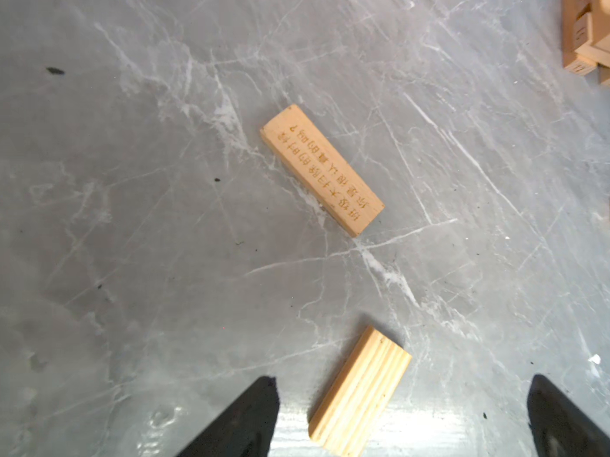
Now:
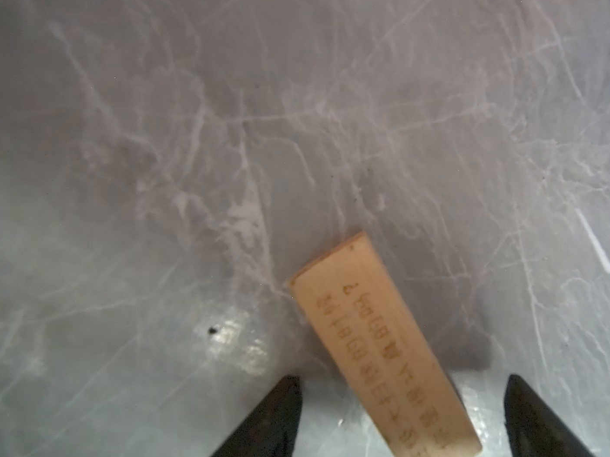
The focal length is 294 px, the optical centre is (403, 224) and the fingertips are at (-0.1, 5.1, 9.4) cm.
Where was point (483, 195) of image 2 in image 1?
[353, 90]
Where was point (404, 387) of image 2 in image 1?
[334, 176]
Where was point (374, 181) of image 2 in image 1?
[294, 88]
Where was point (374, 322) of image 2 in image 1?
[310, 144]
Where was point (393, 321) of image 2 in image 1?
[320, 143]
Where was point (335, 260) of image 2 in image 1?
[282, 115]
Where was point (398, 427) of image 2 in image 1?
[336, 198]
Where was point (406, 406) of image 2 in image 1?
[338, 186]
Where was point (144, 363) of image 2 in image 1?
[177, 205]
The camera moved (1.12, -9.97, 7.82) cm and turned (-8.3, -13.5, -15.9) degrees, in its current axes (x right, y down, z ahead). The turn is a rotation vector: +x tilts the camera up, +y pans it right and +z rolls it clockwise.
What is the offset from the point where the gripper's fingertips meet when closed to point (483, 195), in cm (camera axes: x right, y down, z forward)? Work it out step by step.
Match in image 1: (353, 90)
Lens distortion: small, but non-square pixels can throw off triangulation
Depth by eye ≈ 10.0 cm
Right of the camera = (x − centre x) × depth ÷ focal length = (483 − 403) × 10.0 ÷ 294 = 2.7 cm
Down from the camera = (y − centre y) × depth ÷ focal length = (195 − 224) × 10.0 ÷ 294 = -1.0 cm
From the fingertips = (right, down, depth) − fingertips = (2.7, -1.0, 10.0) − (-0.1, 5.1, 9.4) = (2.8, -6.1, 0.6) cm
Between the fingers? no
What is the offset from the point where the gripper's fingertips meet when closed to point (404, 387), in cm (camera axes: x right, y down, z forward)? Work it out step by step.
Match in image 1: (334, 176)
Lens distortion: small
Without the rotation = (334, 176) rotated by (8.3, 13.5, 15.9) degrees = (424, 125)
Parallax in y = 125 − 387 = -262 px
Pixels from centre = 125 − 224 = -99 px
Depth = (focal length × move down − pixels from centre × move ahead) ÷ parallax = (294 × (-9.97) − (-99) × 7.82) ÷ (-262) = (-2931.18 − (-774.18)) ÷ (-262) = -2157 ÷ (-262) = 8.2 cm
Right of the camera ≈ 0.0 cm
Down from the camera ≈ 4.3 cm
From the fingertips = (right, down, depth) − fingertips = (0.0, 4.3, 8.2) − (-0.1, 5.1, 9.4) = (0.1, -0.8, -1.2) cm
Between the fingers? maybe
